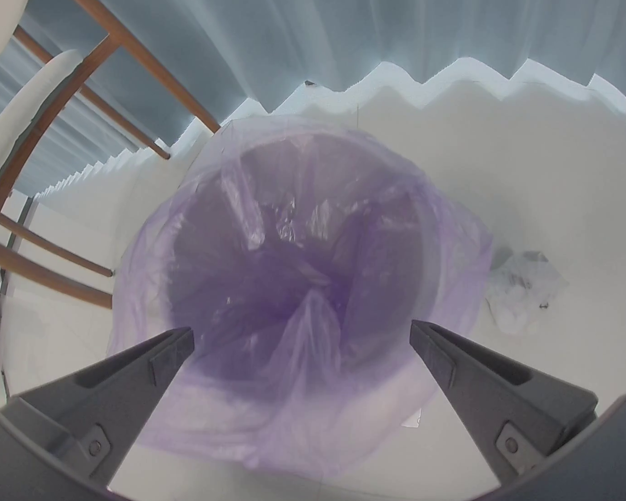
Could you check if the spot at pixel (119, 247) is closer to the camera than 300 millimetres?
no

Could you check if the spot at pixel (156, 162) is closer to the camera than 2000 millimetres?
yes

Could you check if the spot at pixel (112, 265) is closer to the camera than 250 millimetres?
no

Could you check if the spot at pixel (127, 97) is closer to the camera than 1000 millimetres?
yes

